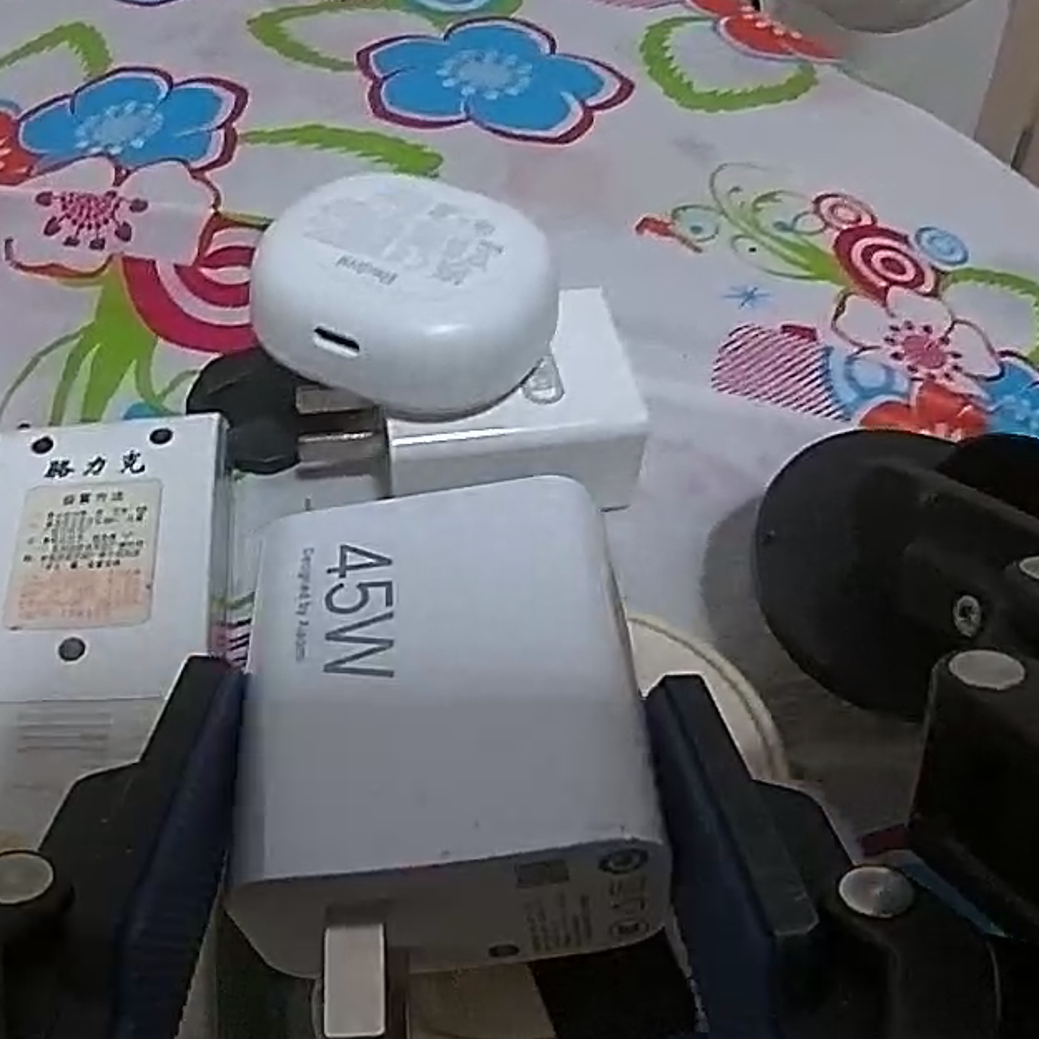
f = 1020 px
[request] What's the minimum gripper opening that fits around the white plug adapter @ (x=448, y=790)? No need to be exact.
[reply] Maybe 4cm.
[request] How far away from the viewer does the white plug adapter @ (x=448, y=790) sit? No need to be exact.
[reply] Estimated at 10cm.
